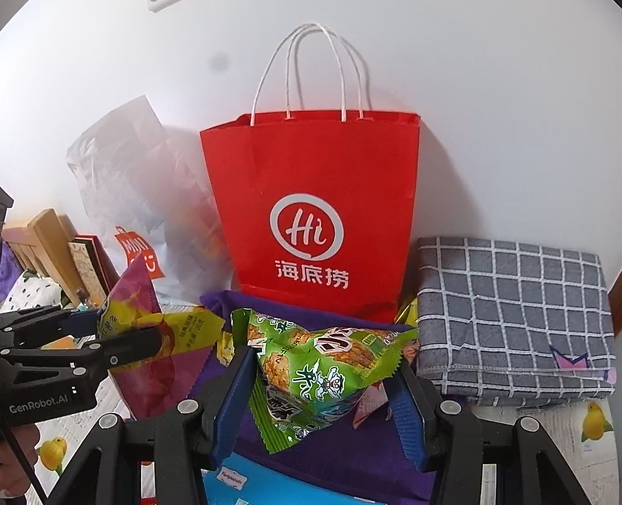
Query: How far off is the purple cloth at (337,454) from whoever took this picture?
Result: 23.3 cm
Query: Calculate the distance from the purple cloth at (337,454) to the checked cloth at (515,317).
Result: 27.9 cm
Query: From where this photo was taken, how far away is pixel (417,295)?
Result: 34.1 cm
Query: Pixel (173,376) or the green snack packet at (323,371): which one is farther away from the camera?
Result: pixel (173,376)
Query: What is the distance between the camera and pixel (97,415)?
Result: 25.7 cm
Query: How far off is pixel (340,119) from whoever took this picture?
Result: 31.9 cm
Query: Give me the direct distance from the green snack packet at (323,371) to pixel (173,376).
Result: 12.7 cm
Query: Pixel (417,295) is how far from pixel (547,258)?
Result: 22.4 cm
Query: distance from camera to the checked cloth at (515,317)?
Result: 29.1 cm
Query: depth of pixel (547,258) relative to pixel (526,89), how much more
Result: 8.8 cm
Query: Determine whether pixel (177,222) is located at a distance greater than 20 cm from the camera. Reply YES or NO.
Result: YES
